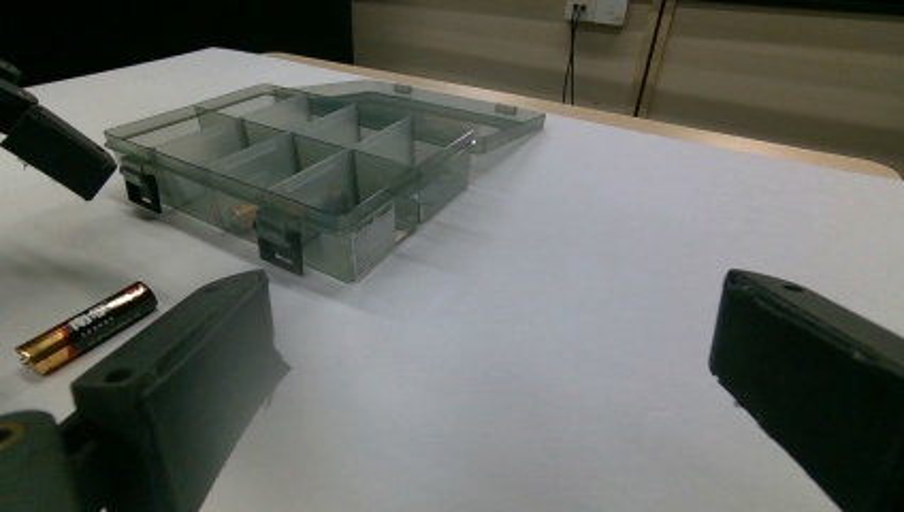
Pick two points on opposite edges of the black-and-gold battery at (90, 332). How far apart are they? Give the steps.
Physical size ≈ 1.5 cm
Edge pixels: (79, 312), (97, 344)
Size in the image = √((97 - 79)² + (344 - 312)²) = 37 px
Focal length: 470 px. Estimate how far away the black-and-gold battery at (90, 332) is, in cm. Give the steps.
Depth = focal length × physical size / size in the image = 470 × 1.5 / 37 = 19.1 cm
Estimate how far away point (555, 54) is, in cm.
148.1
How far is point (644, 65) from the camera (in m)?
1.402
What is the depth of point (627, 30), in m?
1.372
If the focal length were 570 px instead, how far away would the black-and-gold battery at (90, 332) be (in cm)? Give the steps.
Depth = focal length × physical size / size in the image = 570 × 1.5 / 37 = 23.1 cm
